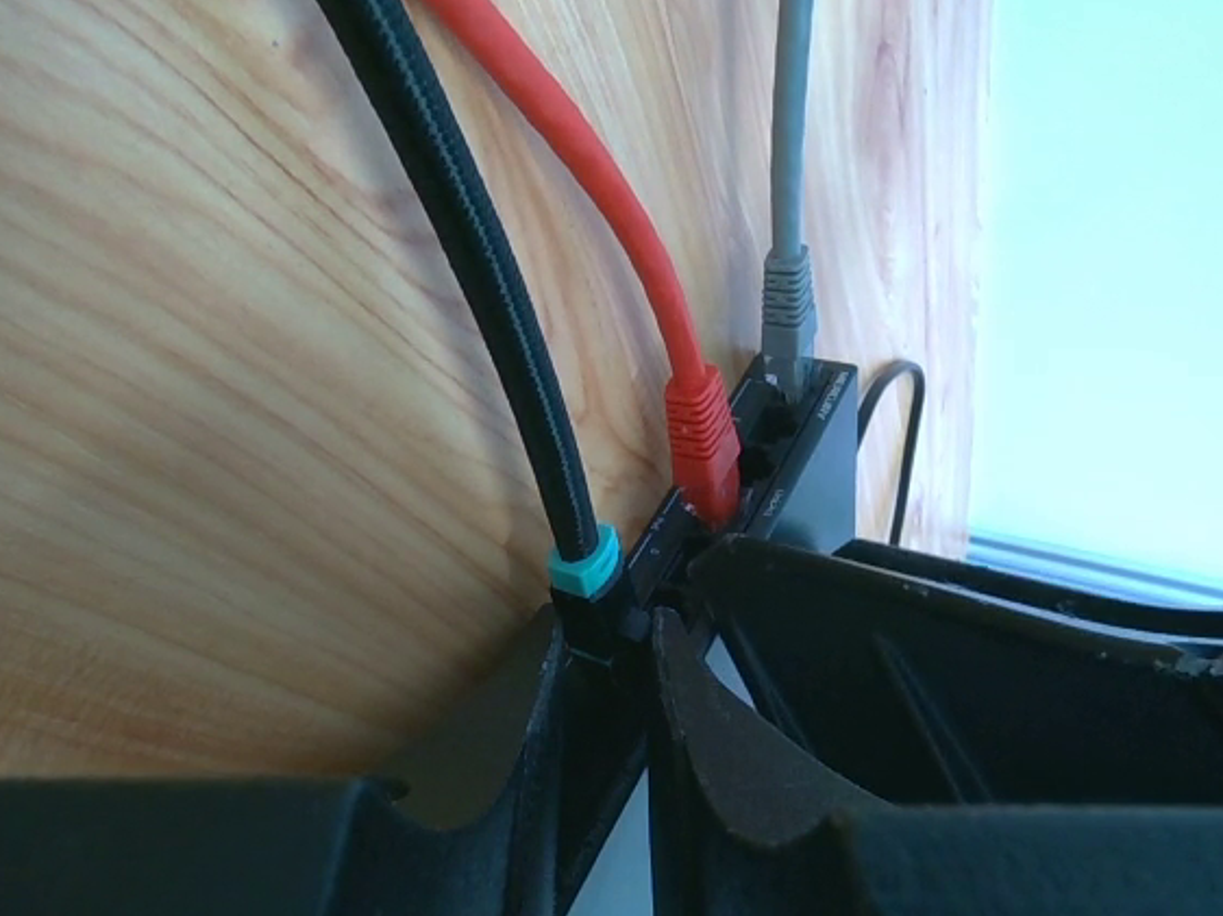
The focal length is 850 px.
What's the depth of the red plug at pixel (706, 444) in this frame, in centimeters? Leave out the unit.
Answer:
15.9
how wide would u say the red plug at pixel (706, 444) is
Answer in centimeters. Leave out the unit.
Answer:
1.4
